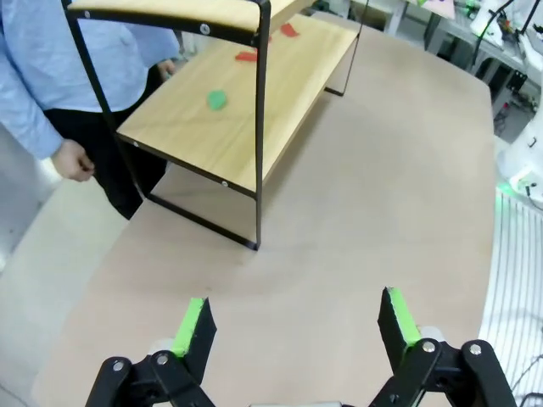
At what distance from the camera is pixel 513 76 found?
1282mm

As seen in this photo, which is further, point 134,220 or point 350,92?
point 350,92

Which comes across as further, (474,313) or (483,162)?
(483,162)

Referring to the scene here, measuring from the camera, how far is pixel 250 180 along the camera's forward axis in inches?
12.41

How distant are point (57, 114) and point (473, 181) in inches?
34.96

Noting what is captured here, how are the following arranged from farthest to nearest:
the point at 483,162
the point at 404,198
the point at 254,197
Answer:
the point at 483,162 > the point at 404,198 > the point at 254,197

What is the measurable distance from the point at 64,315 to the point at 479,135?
66.50 inches

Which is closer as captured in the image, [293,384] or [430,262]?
[293,384]

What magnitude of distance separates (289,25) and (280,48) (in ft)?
0.260

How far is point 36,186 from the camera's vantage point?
141.9cm

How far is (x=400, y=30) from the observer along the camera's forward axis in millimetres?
1624

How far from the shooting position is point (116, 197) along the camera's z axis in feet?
2.977

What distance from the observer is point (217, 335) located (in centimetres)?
38.9

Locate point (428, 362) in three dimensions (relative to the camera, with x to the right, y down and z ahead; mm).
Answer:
(50, 49, 81)

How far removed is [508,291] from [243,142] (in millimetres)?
713

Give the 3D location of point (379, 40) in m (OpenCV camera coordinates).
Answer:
(0.317, -0.494, 0.772)

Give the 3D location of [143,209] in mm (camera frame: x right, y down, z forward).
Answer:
(-208, 1, 472)

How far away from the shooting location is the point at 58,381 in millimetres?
324

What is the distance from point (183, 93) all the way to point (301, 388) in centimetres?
42.3

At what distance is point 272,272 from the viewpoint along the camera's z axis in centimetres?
43.7

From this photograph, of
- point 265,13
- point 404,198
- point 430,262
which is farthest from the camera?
point 404,198

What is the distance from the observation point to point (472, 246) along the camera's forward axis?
1.551 feet

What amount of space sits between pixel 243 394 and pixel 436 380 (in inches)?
13.30
